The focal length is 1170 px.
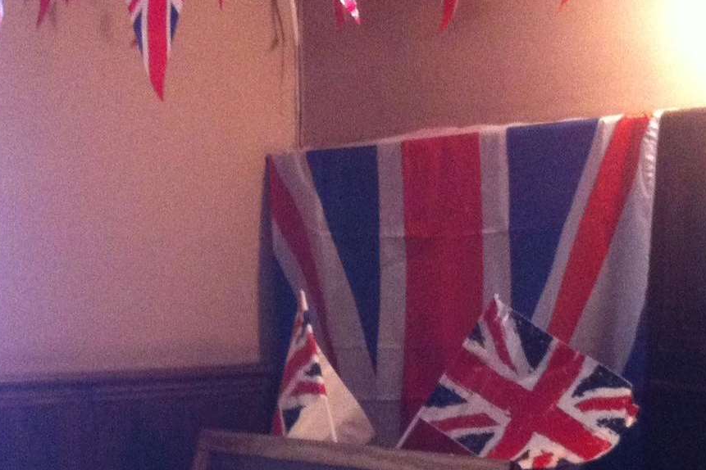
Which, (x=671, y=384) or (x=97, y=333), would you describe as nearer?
(x=671, y=384)

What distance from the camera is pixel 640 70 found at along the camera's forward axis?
2321 millimetres

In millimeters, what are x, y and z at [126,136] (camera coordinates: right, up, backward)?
(-528, 231, -2757)

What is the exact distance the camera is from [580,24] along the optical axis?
2.43 meters

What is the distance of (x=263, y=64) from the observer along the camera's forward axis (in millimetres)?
2986

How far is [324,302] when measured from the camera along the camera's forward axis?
2.73 m

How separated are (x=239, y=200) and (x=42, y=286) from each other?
0.54 meters

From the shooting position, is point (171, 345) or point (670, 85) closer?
point (670, 85)

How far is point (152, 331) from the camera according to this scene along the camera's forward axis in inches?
109

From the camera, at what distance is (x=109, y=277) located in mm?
2713

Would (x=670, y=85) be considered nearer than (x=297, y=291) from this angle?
Yes

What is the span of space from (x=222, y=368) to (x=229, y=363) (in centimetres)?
9

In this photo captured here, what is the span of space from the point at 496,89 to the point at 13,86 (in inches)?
41.6

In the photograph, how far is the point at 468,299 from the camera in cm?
244

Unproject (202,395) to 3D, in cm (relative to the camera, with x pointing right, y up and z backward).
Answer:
(-33, -36, -262)

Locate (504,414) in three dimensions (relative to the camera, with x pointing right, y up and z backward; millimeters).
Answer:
(270, -320, -2080)

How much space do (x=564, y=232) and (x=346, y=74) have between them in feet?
2.88

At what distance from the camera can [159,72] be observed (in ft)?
7.29

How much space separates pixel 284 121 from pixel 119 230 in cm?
54

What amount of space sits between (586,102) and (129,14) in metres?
1.05

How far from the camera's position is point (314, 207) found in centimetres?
278
